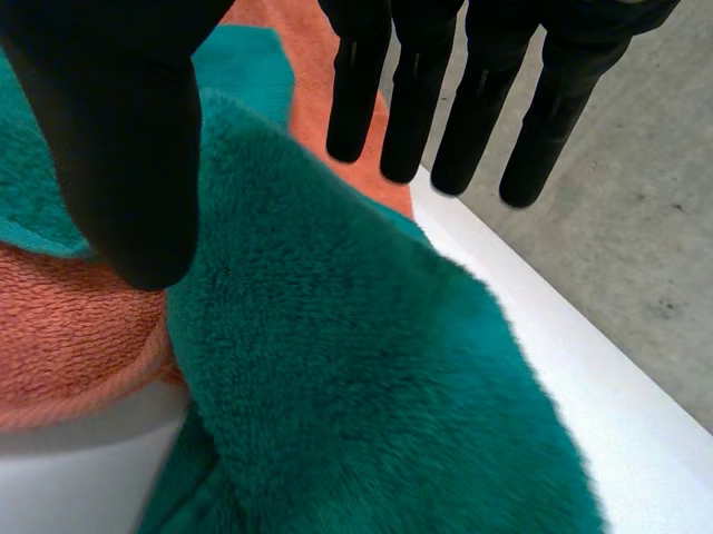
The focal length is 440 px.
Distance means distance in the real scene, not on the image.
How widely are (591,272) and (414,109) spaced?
512 mm

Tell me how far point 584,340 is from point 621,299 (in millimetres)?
111

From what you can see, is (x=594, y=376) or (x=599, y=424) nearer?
(x=599, y=424)

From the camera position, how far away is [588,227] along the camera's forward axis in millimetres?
569

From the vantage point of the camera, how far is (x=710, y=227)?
0.492 meters

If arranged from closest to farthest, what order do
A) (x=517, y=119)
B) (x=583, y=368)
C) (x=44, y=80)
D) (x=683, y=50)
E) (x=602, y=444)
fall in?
(x=44, y=80) < (x=602, y=444) < (x=583, y=368) < (x=683, y=50) < (x=517, y=119)

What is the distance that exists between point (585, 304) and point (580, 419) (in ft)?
0.952

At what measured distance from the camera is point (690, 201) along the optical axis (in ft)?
1.649

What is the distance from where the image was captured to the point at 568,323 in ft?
1.657

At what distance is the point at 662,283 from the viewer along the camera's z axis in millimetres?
522

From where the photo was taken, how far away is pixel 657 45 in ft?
1.688

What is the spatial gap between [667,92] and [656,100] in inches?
0.49

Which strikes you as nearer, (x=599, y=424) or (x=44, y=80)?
(x=44, y=80)

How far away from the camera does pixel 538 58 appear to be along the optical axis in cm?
59.5

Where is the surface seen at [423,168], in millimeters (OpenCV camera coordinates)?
(114, -152, 704)

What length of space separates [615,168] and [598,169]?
19 mm

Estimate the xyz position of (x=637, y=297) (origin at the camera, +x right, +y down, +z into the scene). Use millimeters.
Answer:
(353, 42, 538)

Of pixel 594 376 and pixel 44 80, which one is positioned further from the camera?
pixel 594 376

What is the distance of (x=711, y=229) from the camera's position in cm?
49.2

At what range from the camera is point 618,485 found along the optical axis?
0.284 metres

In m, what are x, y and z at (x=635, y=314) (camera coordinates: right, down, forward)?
(0.352, 0.063, 0.541)

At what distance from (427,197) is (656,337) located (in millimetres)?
327

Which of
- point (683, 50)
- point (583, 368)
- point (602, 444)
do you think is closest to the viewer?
point (602, 444)
